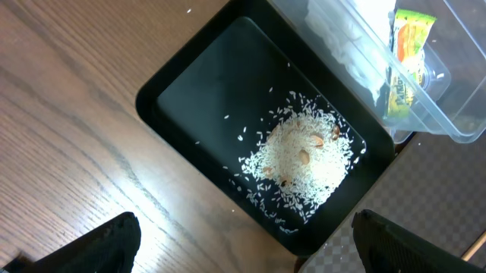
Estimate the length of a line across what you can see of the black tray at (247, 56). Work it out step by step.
True size ≈ 28.2 cm
Edges: (187, 43), (352, 207)
Size in pixels = √((352 - 187)² + (207 - 43)²) = 233 px
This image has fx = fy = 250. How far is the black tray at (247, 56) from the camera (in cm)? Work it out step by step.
Distance = focal length · true size / size in pixels = 250 · 28.2 / 233 = 30.3 cm
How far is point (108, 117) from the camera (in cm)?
28.1
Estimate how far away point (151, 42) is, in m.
0.287
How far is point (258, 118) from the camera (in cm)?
31.2
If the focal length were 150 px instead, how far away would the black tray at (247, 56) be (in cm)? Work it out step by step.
Distance = focal length · true size / size in pixels = 150 · 28.2 / 233 = 18.2 cm
